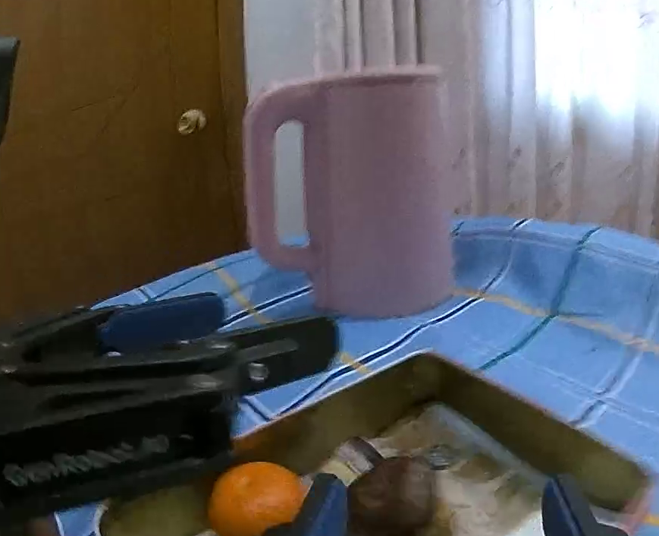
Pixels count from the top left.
(1) Distance of the point at column 648, row 134 from the lens?
Solution: 1.02m.
(2) Depth estimate for the point at column 247, row 474, please.
Solution: 0.19m.
(3) dist the point at column 648, row 134 to the point at column 193, row 193?
Solution: 1.17m.
(4) Find the real distance, not the image one, between the point at column 247, row 474 and the point at column 249, row 139.
Solution: 0.26m.
